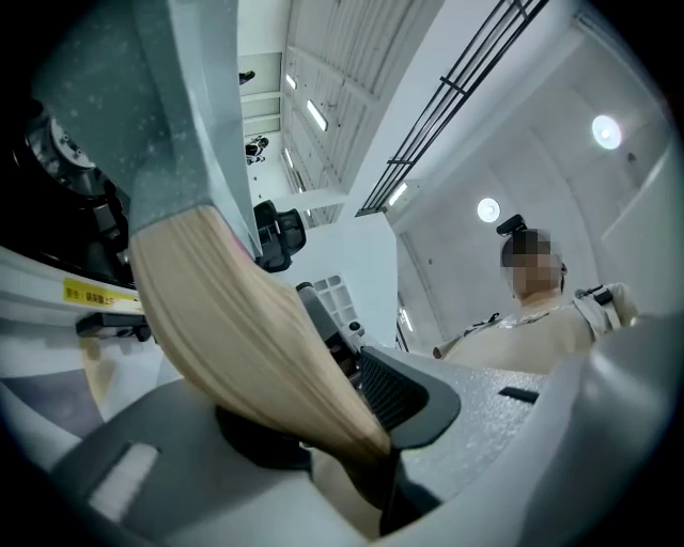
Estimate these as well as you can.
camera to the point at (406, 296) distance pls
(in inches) Roughly 276.5 inches.
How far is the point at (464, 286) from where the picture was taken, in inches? That's 171.7 inches.
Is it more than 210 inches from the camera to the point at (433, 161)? nope
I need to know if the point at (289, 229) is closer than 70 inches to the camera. yep
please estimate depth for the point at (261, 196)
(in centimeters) The camera is 496.7 centimeters from the point at (261, 196).
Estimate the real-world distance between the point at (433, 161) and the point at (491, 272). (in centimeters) 325.6 centimeters
